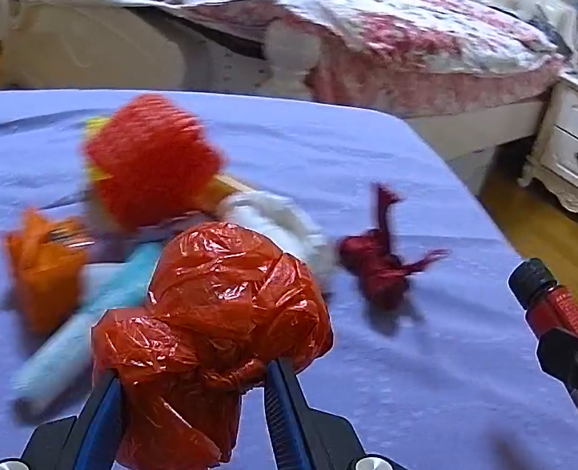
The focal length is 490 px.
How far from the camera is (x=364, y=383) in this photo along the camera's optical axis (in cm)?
22.3

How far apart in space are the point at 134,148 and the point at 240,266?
0.423 feet

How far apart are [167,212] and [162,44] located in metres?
0.876

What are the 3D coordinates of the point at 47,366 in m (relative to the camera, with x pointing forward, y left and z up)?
(0.175, 0.095, -0.053)

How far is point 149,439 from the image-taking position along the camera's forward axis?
0.363ft

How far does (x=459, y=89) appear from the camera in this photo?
1.248m

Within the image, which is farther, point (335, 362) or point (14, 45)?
point (14, 45)

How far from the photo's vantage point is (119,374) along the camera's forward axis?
10.7 centimetres

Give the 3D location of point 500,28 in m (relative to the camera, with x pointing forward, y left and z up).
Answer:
(1.622, -0.830, 0.767)

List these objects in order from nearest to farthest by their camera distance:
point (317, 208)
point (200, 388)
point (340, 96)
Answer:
point (200, 388) < point (317, 208) < point (340, 96)

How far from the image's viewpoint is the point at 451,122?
1.327 meters

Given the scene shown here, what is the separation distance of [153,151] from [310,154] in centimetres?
20.3

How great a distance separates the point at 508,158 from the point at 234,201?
7.198ft

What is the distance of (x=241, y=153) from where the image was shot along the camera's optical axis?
0.395 meters

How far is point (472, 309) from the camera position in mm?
282

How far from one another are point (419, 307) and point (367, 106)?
78.9cm

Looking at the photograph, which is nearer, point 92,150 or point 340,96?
point 92,150

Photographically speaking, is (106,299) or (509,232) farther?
(509,232)

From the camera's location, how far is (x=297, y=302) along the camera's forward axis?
0.126 m

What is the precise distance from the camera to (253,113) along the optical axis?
46.7cm

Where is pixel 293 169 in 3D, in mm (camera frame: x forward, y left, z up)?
(386, -4, 51)

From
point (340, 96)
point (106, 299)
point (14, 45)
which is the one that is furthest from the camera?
point (14, 45)

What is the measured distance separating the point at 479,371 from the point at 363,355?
6.7 cm
